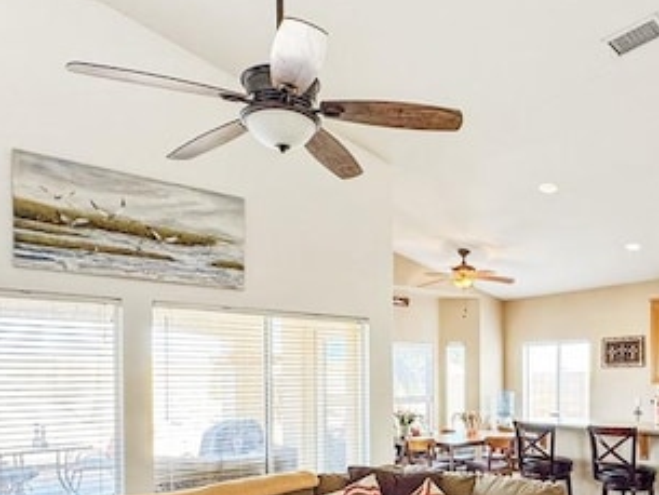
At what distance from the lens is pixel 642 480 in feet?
12.0

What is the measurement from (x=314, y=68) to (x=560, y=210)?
4001 millimetres

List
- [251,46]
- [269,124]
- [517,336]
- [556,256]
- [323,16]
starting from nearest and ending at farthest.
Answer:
1. [269,124]
2. [323,16]
3. [251,46]
4. [556,256]
5. [517,336]

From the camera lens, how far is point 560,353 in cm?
786

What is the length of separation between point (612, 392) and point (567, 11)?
550 centimetres

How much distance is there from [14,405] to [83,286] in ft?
2.69

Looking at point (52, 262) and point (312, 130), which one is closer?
point (312, 130)

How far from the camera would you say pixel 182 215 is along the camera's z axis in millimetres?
4504

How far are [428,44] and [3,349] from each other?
3.12 metres

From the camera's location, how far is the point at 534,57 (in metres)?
3.55

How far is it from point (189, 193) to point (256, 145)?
0.68m

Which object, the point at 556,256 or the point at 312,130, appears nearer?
the point at 312,130

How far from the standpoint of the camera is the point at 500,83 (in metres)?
3.87

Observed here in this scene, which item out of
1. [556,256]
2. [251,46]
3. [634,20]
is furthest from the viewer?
[556,256]

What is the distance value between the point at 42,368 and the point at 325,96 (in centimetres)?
266

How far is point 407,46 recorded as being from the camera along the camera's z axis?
378 centimetres

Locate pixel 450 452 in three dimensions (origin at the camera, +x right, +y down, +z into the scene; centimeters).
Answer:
(123, 208, 557)

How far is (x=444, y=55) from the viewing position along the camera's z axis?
3.76 meters

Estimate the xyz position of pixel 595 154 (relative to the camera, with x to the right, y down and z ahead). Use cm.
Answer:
(204, -71, 436)

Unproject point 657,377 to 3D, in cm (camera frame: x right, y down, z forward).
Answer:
(396, 152, 632)

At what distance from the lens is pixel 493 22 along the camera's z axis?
11.1ft

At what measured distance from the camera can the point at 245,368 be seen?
4.64 meters
